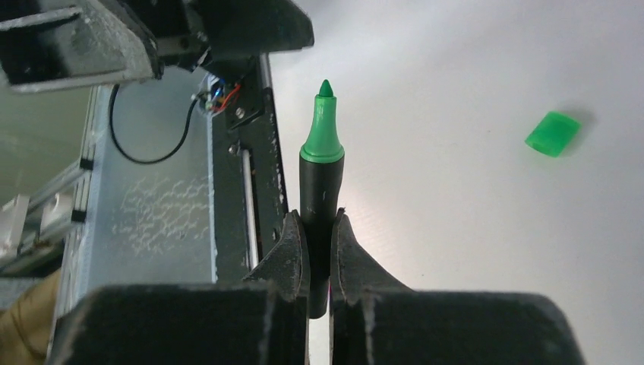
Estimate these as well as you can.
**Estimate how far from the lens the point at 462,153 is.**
approximately 11.9 in

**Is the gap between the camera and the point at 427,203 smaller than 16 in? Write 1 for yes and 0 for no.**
1

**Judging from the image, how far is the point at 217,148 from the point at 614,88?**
approximately 18.0 in

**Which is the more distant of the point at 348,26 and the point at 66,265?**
the point at 66,265

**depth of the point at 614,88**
approximately 9.9 in

